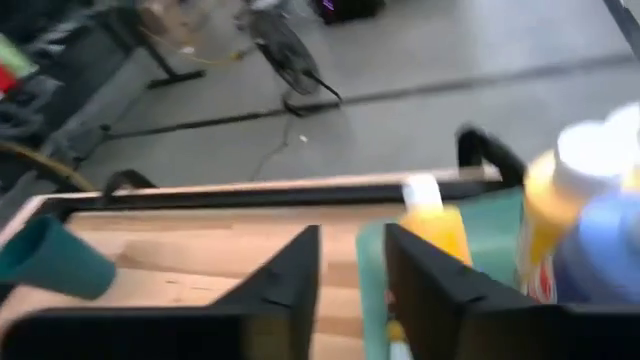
the spot at column 236, row 84 vs the spot at column 436, row 118 depth delta	3.3 ft
farther object (the spot at column 466, row 77 | the spot at column 175, row 84)	the spot at column 175, row 84
the spot at column 370, row 127 z-depth	5.7 ft
